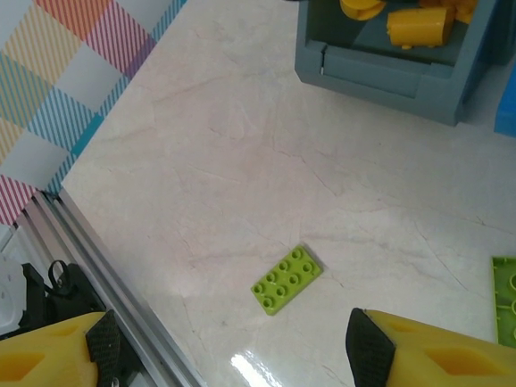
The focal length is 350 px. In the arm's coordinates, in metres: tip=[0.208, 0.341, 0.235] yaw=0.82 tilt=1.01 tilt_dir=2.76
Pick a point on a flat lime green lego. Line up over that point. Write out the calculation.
Flat lime green lego: at (287, 280)
Going straight down, the gripper lands at: (380, 353)
Gap right in the picture ≈ -0.067 m
Gap up in the picture ≈ 0.061 m
Picture right, in the arm's axes = (cos(yaw), sin(yaw)) = (cos(0.82), sin(0.82)) = (0.682, 0.731)
Picture up, in the arm's axes = (-sin(yaw), cos(yaw)) = (-0.731, 0.682)
Move = gap right * picture right + gap up * picture up = -0.067 * (0.682, 0.731) + 0.061 * (-0.731, 0.682) = (-0.090, -0.007) m
New position = tip + move = (0.208, 0.341) + (-0.090, -0.007) = (0.118, 0.334) m
Distance to move = sqrt((-0.090)^2 + (-0.007)^2) = 0.090 m
Lined up already (within 0.02 m)? 0.090 >= 0.02, so no
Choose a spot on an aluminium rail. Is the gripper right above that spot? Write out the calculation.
Aluminium rail: at (114, 285)
Going straight down, the gripper lands at: (380, 353)
Gap right in the picture ≈ -0.304 m
Gap up in the picture ≈ 0.086 m
Picture right, in the arm's axes = (cos(yaw), sin(yaw)) = (cos(0.82), sin(0.82)) = (0.682, 0.731)
Picture up, in the arm's axes = (-sin(yaw), cos(yaw)) = (-0.731, 0.682)
Move = gap right * picture right + gap up * picture up = -0.304 * (0.682, 0.731) + 0.086 * (-0.731, 0.682) = (-0.270, -0.164) m
New position = tip + move = (0.208, 0.341) + (-0.270, -0.164) = (-0.062, 0.177) m
Distance to move = sqrt((-0.270)^2 + (-0.164)^2) = 0.316 m
Lined up (within 0.02 m)? 0.316 >= 0.02, so no
